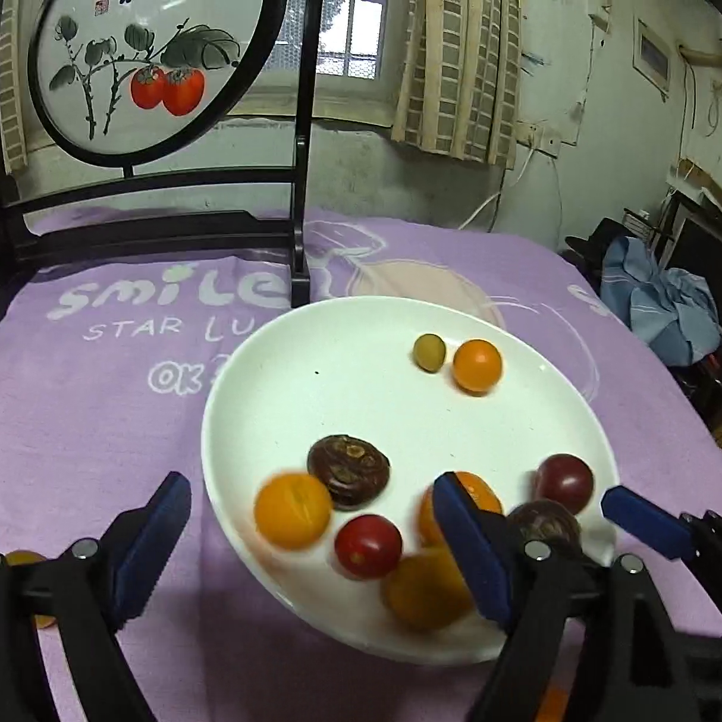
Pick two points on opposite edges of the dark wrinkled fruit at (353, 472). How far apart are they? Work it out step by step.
Real span ≈ 3.9 cm
Edges: (327, 436), (373, 499)
Span in the image = √((373 − 327)² + (499 − 436)²) = 78 px
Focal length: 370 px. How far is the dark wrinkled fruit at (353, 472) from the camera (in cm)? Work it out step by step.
Distance = focal length × real span ÷ span in the image = 370 × 3.9 ÷ 78 = 18.5 cm
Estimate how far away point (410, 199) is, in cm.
92.0
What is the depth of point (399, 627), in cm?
12.1
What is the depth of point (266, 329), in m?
0.236
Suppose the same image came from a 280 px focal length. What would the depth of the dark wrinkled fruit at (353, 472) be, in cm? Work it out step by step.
Distance = focal length × real span ÷ span in the image = 280 × 3.9 ÷ 78 = 14.0 cm
